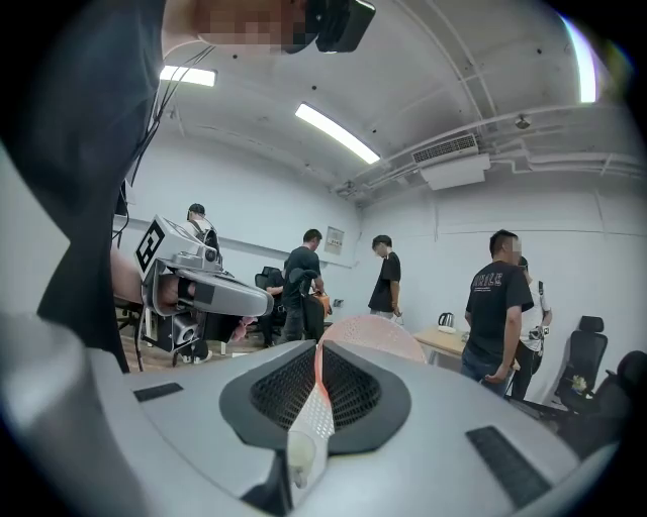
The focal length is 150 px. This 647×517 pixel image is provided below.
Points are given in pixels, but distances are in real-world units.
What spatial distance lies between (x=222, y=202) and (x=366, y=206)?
10.333 feet

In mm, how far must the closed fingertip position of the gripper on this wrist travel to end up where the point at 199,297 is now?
108

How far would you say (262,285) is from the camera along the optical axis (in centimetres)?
227.2

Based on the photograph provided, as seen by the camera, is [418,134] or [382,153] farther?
[382,153]

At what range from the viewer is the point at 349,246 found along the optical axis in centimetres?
359.9

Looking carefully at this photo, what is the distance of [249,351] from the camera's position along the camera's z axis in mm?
1758

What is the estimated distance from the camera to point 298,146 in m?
2.288

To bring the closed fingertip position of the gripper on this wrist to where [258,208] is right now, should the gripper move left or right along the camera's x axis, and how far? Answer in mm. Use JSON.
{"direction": "left", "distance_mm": 1090}

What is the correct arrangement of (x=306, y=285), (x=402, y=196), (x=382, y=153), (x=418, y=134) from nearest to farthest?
1. (x=306, y=285)
2. (x=418, y=134)
3. (x=382, y=153)
4. (x=402, y=196)

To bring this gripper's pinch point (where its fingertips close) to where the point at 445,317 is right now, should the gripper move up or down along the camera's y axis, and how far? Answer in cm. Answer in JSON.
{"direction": "down", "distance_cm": 63.9}

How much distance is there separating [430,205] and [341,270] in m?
2.276

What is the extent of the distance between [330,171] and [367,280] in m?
2.383

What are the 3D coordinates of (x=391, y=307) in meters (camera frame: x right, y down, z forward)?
(0.794, 0.480, 1.595)

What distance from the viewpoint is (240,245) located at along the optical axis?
238.9cm

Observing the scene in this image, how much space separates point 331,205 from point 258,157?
1781mm

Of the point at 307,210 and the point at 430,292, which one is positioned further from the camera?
the point at 307,210

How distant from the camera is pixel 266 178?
2.489 metres

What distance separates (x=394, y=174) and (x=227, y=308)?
308.7 centimetres

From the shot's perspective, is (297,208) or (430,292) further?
(297,208)

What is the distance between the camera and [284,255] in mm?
2824

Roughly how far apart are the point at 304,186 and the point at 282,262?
1607 millimetres

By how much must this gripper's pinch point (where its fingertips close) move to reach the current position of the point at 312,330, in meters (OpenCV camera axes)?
(-0.064, 0.515, 1.147)

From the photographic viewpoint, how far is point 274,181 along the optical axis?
2572mm

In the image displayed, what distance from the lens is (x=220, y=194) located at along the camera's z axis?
83.54 inches

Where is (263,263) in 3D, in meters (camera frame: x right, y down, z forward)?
(-1.028, -0.032, 2.621)

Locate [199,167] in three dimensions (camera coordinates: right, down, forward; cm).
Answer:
(-201.6, -162.9, 187.6)

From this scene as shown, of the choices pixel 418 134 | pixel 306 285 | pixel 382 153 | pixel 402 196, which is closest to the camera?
pixel 306 285
